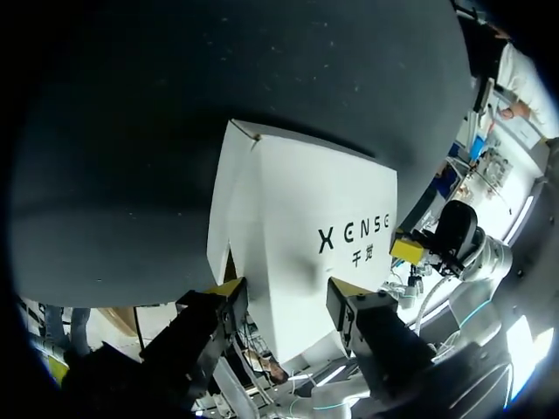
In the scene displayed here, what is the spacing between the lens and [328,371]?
3.449m

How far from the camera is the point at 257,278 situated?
10.5 centimetres

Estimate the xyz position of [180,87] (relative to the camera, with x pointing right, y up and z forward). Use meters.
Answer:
(-0.063, 0.075, 0.074)

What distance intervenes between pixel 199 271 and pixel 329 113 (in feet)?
0.716

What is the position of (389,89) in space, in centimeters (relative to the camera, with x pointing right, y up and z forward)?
(11.5, 14.2, 14.7)

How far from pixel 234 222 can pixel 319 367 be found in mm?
5694

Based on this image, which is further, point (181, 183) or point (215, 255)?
point (215, 255)

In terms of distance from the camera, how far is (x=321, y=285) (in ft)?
0.406

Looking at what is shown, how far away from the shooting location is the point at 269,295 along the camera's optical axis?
9.9cm

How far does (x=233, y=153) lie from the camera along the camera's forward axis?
10.1 cm

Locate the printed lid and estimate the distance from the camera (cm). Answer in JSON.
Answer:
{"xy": [307, 219], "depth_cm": 10.5}

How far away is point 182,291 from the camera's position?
0.678ft

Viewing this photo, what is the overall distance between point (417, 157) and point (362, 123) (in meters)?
0.235

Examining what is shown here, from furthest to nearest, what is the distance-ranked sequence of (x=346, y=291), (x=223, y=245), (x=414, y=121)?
(x=414, y=121) → (x=223, y=245) → (x=346, y=291)

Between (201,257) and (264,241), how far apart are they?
0.412ft

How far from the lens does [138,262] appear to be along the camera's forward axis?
137mm

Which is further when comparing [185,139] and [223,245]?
[223,245]

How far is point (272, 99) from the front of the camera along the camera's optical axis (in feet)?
0.361
